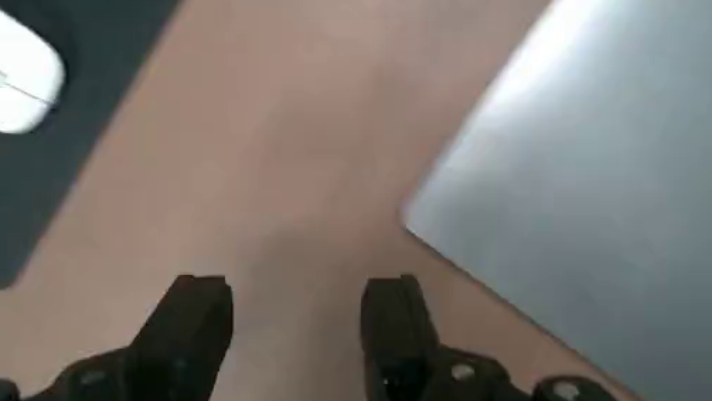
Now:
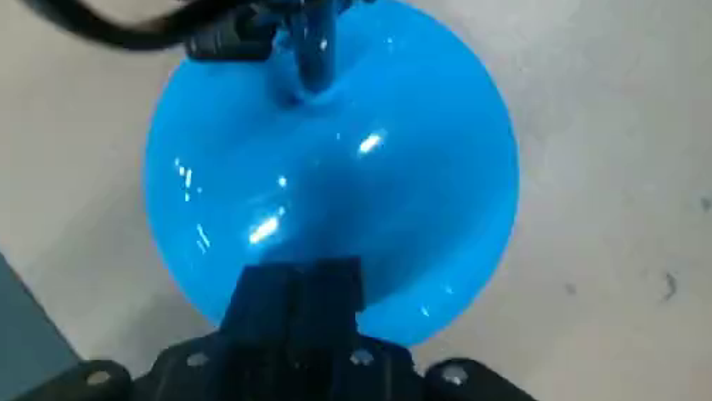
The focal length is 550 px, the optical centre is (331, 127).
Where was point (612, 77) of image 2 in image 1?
out of view
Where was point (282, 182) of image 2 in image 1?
out of view
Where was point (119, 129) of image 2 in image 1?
out of view
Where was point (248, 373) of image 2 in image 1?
on the gripper
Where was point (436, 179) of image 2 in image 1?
out of view
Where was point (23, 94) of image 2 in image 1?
out of view
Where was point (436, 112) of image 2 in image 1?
out of view
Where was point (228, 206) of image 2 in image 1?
out of view
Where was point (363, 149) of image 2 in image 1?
out of view
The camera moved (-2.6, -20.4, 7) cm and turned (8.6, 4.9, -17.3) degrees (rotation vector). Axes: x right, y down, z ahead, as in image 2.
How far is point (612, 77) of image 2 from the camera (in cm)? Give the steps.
Same point in image 1: out of view, so can't triangulate
Depth ≈ 20.6 cm
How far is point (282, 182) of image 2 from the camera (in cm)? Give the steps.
Same point in image 1: out of view, so can't triangulate
Depth ≈ 19.6 cm
